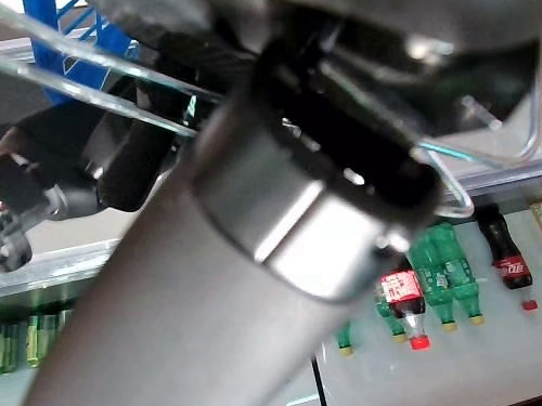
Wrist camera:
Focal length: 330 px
### Tell me: point column 502, row 177 or point column 470, row 235, which is nearer the camera?
point column 502, row 177

### Tell me the distance between point column 387, row 353 and point column 470, row 235. (in inches)
13.4

### Quick one: depth of point column 387, row 353, in inches?
26.5

